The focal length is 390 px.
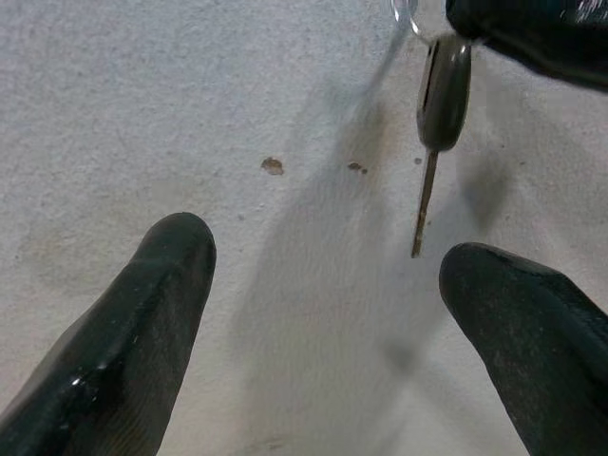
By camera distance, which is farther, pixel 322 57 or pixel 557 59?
pixel 322 57

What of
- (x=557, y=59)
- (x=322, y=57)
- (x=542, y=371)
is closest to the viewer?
(x=542, y=371)

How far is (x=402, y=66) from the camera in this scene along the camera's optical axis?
14.5 cm

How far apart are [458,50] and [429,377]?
20.7 centimetres

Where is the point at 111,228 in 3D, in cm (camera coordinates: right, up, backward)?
(-7.8, -0.1, -15.3)

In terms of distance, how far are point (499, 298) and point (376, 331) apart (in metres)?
0.147

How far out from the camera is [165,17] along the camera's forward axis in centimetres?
12.1

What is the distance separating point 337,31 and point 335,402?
0.700 ft

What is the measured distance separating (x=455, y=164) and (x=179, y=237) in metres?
0.132

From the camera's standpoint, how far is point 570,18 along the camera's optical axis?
3.75 inches

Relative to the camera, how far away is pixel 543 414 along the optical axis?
6.7cm

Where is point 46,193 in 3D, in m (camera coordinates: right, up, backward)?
(-0.096, 0.013, -0.141)

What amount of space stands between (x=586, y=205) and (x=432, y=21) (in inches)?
5.35

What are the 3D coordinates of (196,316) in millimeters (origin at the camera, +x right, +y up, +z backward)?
(-25, -20, -86)

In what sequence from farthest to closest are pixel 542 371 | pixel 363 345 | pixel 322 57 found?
pixel 363 345 > pixel 322 57 > pixel 542 371

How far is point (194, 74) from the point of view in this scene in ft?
0.432

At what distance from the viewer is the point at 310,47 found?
13.6 centimetres

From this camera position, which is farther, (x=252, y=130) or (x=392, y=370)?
(x=392, y=370)

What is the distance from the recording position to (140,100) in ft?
0.432

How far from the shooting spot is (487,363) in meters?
0.085

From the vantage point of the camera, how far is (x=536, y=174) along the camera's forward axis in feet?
0.606

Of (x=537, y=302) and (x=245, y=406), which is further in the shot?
(x=245, y=406)

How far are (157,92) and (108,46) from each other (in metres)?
0.019
